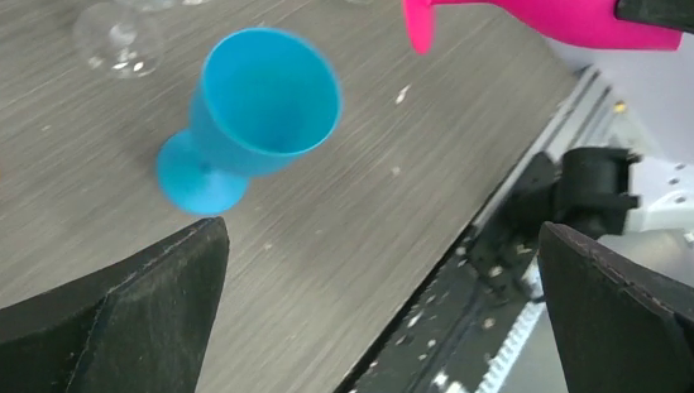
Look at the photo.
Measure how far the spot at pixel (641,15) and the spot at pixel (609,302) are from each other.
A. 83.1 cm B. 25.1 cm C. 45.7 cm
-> B
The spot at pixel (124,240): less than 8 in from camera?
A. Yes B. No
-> B
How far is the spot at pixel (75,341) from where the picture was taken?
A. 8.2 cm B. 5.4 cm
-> A
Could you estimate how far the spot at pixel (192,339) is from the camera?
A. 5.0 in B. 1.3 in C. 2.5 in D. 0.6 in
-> A
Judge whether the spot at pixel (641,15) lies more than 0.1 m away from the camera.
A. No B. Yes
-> B
